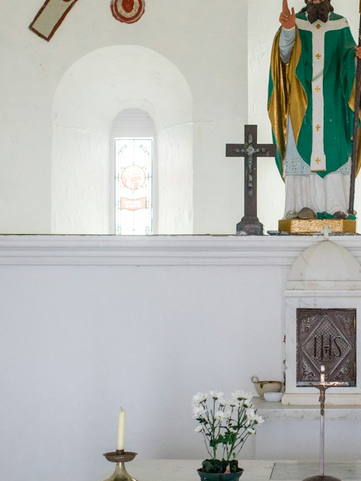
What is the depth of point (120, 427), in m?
5.47
